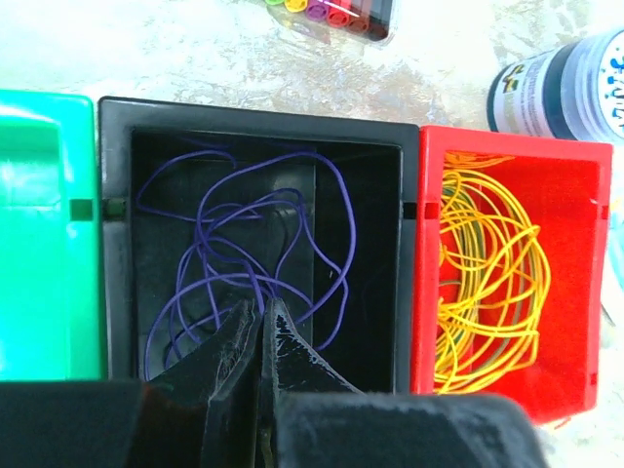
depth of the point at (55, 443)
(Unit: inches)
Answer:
It's about 1.1 in away.
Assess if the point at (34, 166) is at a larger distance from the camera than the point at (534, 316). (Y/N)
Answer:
N
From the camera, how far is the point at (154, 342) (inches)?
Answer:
Maybe 8.1 in.
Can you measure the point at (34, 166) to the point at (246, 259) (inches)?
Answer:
I get 4.3 in.
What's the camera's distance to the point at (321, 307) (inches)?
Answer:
Close to 9.0 in.
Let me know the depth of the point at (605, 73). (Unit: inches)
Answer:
That's 9.0 in.
